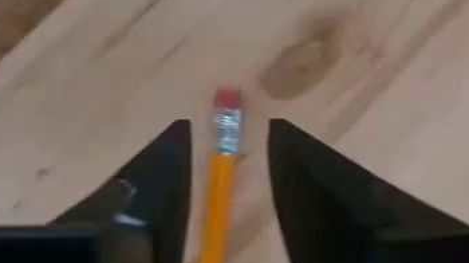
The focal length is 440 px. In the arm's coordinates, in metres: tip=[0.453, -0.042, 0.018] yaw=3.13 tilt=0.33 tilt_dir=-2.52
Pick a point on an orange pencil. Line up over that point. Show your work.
Orange pencil: pixel (227, 103)
Going straight down, the gripper lands at: (207, 114)
Gap right in the image ≈ 0.006 m
Gap up in the image ≈ 0.003 m
Image right, in the arm's axes = (cos(yaw), sin(yaw)) = (cos(3.13), sin(3.13)) = (-1.000, 0.012)
Image up, in the arm's axes = (-sin(yaw), cos(yaw)) = (-0.012, -1.000)
Move = gap right × image right + gap up × image up = 0.006 × (-1.000, 0.012) + 0.003 × (-0.012, -1.000) = (-0.006, -0.003) m
Goal = tip + move = (0.453, -0.042) + (-0.006, -0.003) = (0.447, -0.045) m
Length of the move = √((-0.006)² + (-0.003)²) = 0.007 m
Lined up before moving (within 0.02 m)? 0.007 < 0.02, so yes
